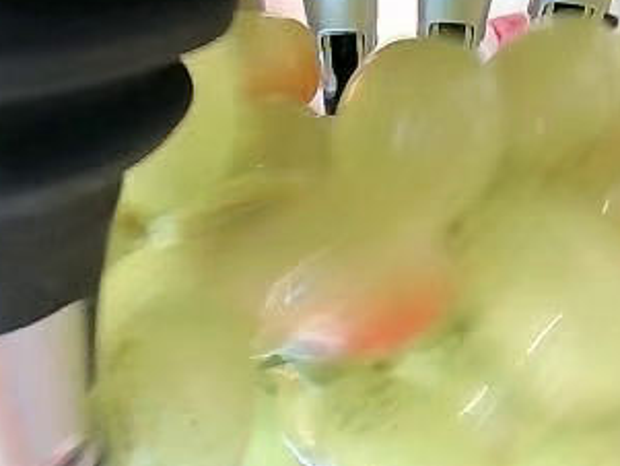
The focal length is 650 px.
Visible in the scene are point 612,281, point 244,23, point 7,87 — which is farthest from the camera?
point 244,23

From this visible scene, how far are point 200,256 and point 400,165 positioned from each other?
0.107 ft

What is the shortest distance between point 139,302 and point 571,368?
0.203 ft

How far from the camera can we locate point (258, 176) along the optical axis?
0.365ft

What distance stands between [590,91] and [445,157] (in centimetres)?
2.4

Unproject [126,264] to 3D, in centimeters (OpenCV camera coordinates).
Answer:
(-2.8, 0.5, 10.8)

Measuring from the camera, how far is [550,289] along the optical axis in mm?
86

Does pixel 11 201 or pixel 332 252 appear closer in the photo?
pixel 11 201

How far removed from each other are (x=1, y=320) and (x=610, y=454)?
7.8 centimetres

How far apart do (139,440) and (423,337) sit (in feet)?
0.135

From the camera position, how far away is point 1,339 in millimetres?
73

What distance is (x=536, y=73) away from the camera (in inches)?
3.50

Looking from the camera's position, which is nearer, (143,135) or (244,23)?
(143,135)

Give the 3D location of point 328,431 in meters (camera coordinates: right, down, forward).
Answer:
(0.003, 0.031, 0.101)

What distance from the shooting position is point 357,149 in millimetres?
87

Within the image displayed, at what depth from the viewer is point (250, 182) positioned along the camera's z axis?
11.1cm

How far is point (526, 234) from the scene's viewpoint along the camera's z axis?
0.290ft

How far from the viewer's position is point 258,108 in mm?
122

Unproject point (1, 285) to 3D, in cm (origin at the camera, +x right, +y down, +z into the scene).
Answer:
(-2.9, 0.5, 6.7)

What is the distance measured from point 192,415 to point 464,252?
1.73 inches

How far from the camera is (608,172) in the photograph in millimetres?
89

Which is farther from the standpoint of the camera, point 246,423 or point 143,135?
point 246,423

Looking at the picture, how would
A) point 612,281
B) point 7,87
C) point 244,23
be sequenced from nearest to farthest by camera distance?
point 7,87 → point 612,281 → point 244,23
